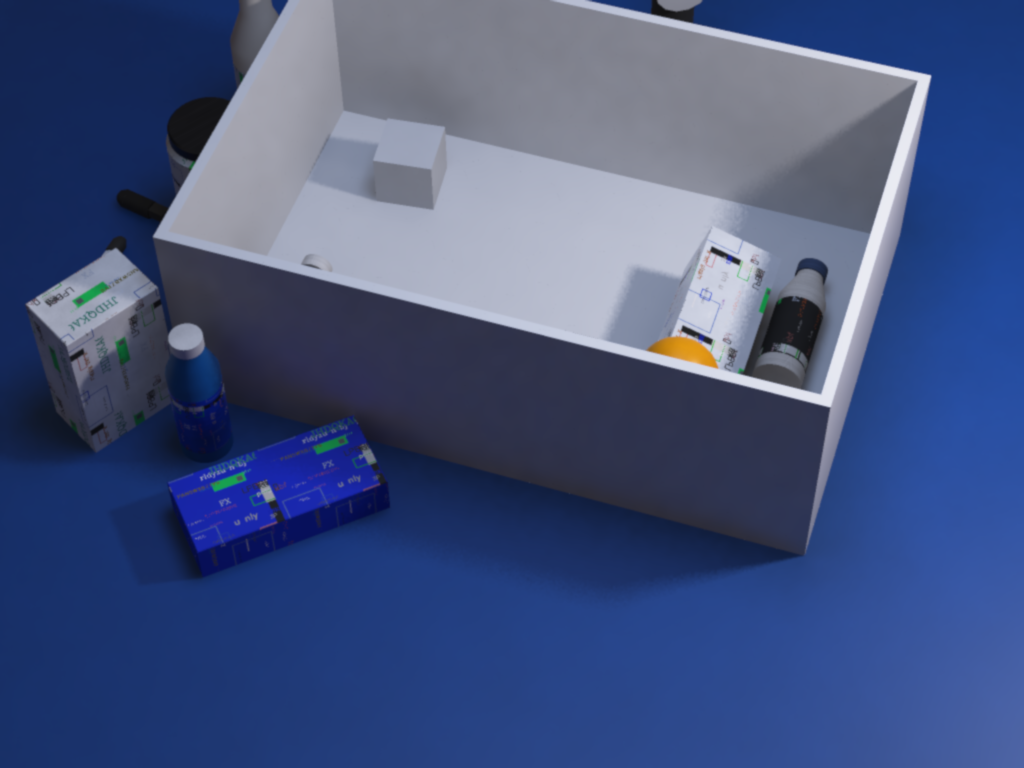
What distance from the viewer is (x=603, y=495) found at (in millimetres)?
1968

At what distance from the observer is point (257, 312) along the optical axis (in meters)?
1.922

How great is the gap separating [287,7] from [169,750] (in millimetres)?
708

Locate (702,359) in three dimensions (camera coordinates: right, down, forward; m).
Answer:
(0.164, -0.021, 1.877)

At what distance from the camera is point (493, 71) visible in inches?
85.11

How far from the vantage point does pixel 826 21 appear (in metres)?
2.358

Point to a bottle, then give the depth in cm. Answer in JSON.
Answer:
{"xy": [197, 396], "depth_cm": 192.9}

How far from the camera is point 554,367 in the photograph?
1.844 m

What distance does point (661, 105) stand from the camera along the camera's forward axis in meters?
2.123

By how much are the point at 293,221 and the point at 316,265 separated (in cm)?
10.9

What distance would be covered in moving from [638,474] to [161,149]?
66.1 cm

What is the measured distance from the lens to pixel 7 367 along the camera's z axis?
2.079m

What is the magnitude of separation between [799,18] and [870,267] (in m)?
0.587

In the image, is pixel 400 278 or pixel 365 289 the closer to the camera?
pixel 365 289

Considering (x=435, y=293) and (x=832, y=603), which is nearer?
(x=832, y=603)

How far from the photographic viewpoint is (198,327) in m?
1.906

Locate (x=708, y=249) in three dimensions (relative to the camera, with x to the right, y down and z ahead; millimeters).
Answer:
(184, -126, 2036)

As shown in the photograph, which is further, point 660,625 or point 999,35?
point 999,35
